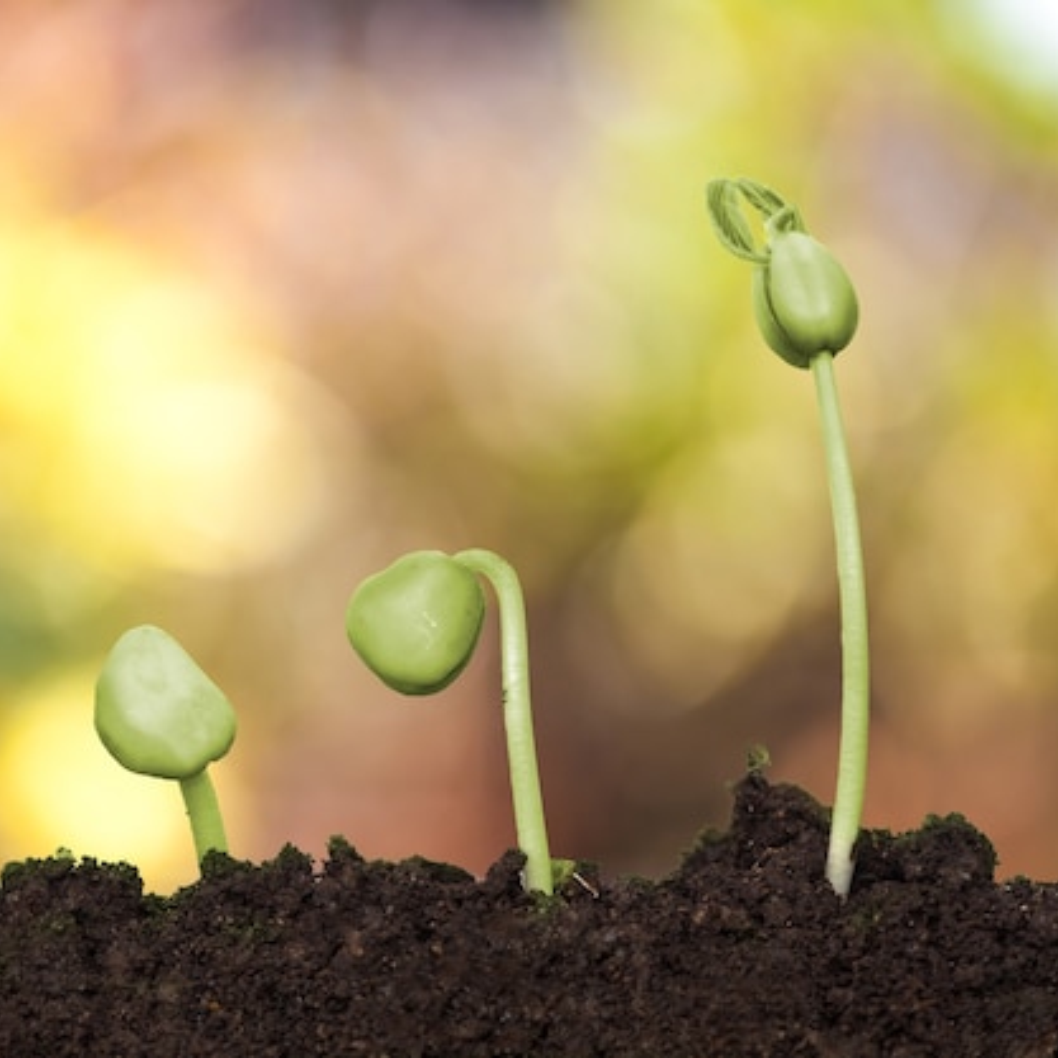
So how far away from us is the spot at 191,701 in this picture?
26 centimeters.

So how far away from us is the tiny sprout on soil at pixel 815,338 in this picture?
25 centimeters.

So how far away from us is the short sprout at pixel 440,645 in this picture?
26 centimeters.

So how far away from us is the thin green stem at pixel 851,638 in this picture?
25 centimeters.

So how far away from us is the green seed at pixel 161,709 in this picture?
26 centimeters.

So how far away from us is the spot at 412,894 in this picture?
25 centimeters.

